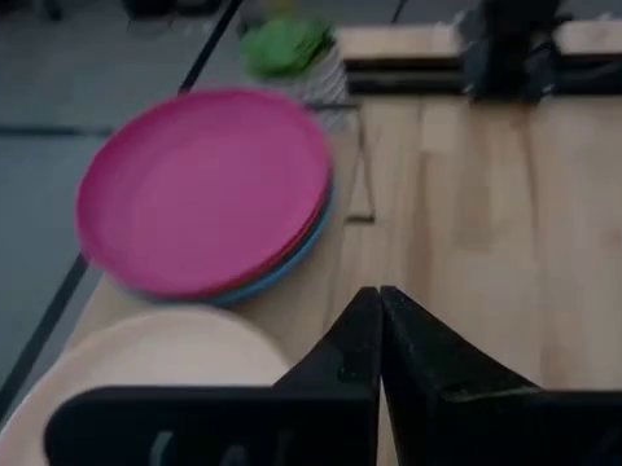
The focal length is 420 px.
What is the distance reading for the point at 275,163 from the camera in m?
0.340

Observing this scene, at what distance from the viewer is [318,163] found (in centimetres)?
32.0

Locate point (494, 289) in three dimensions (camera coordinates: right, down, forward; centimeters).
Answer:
(19.6, 6.0, 43.2)

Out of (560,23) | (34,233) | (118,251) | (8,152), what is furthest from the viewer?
(8,152)

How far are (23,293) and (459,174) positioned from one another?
1732 millimetres

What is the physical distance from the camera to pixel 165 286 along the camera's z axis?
0.917 feet

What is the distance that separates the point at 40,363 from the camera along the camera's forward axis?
1.502 m

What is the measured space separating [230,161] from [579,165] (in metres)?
0.430

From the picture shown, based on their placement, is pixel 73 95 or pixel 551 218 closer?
pixel 551 218

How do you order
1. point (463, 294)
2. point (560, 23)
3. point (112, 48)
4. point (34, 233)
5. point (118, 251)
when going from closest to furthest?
1. point (118, 251)
2. point (463, 294)
3. point (560, 23)
4. point (34, 233)
5. point (112, 48)

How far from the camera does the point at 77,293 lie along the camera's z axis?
1.631m

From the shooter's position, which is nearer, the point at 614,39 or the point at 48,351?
the point at 614,39

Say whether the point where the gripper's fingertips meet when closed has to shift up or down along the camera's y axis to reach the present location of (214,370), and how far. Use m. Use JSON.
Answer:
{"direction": "down", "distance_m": 0.069}

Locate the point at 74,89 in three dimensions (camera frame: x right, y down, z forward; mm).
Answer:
(-1278, -778, 2385)

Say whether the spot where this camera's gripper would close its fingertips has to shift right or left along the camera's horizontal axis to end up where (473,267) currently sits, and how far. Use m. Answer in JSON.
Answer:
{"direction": "right", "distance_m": 0.161}

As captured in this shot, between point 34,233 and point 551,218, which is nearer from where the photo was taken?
point 551,218

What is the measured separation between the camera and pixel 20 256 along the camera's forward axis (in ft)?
5.808

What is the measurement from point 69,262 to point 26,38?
1.963 meters

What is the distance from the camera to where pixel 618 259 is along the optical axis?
0.420m

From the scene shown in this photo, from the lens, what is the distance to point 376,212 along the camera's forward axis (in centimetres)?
51.7

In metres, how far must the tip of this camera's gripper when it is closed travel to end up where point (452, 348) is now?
0.039

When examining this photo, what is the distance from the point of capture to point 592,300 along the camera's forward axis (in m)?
0.403

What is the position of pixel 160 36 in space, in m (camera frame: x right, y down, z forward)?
(-0.884, -1.158, 2.553)

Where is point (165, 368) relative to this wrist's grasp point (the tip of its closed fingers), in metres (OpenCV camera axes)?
(-0.115, 0.069, 0.176)

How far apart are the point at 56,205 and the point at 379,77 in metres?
1.739

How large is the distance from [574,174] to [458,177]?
0.142m
